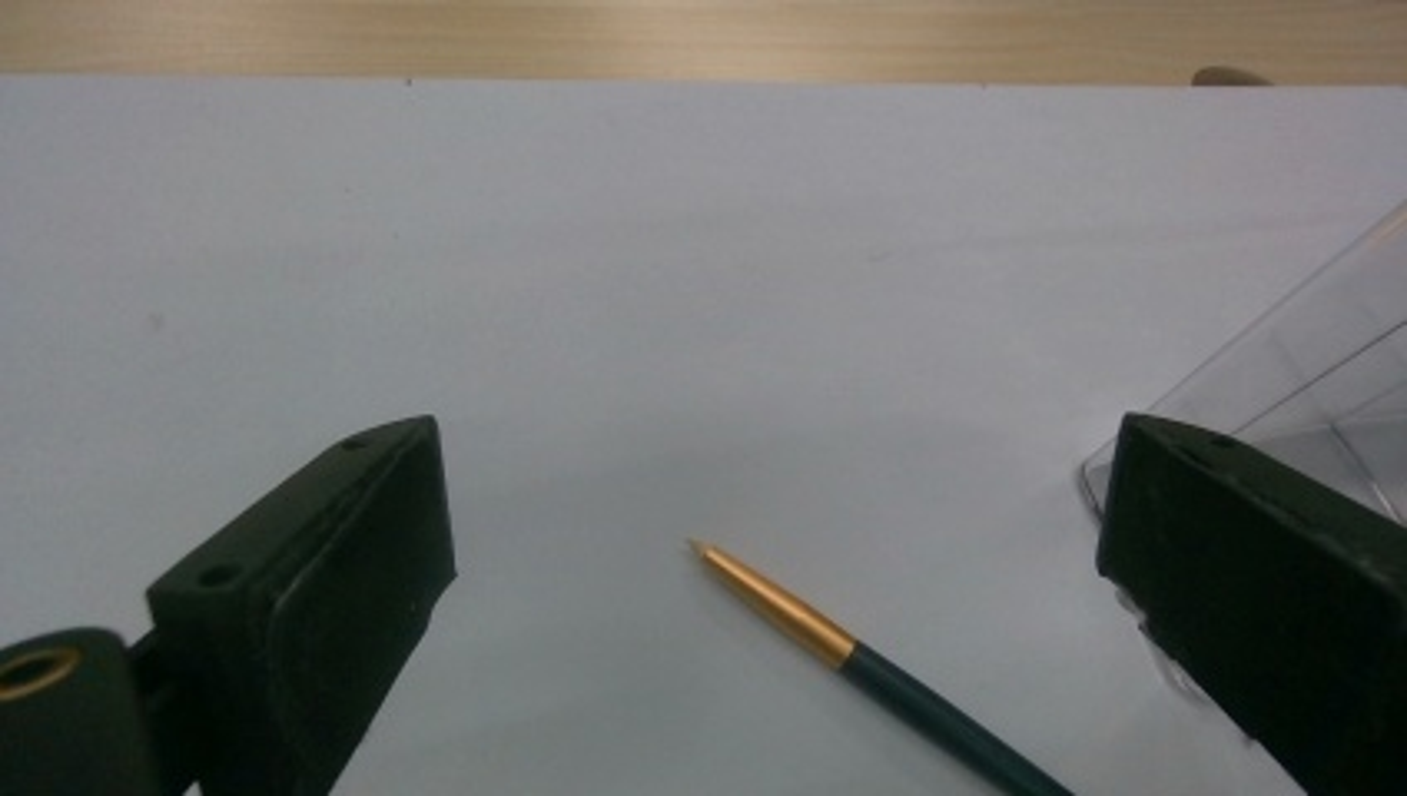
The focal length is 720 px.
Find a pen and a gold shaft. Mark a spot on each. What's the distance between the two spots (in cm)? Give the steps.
Pen: at (930, 714), depth ~ 14.2 cm
Gold shaft: at (784, 608), depth ~ 14.8 cm
Gap across the image ~ 3.4 cm
Depth gap = 14.8 - 14.2 = 0.6 cm
Distance = sqrt(gap across the image**2 + depth gap**2) = sqrt(3.4**2 + 0.6**2) = 3.5 cm
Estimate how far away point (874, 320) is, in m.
0.20
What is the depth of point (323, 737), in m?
0.07
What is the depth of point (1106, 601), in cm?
16.3
